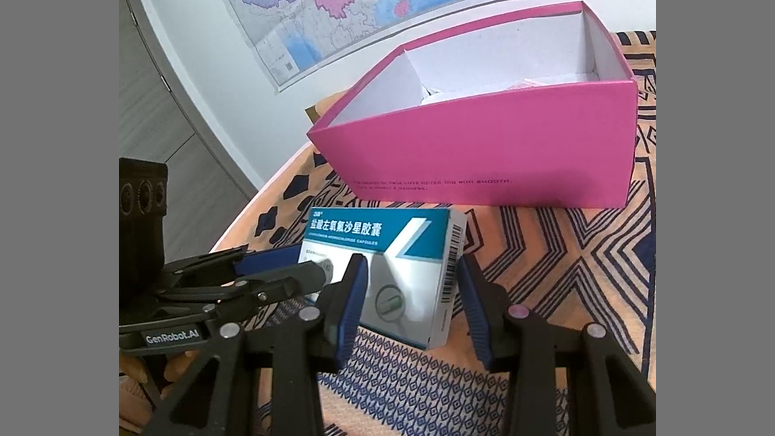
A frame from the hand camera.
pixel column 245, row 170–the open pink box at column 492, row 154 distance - 146 centimeters.
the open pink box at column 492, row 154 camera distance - 18 centimeters.
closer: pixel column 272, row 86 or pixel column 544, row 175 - Pixel column 544, row 175.
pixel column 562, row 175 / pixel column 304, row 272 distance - 18 centimeters.
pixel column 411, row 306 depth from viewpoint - 12 centimeters.
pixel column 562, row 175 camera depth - 16 centimeters.
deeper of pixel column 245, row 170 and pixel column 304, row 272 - Pixel column 245, row 170.
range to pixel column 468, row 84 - 37 centimeters.
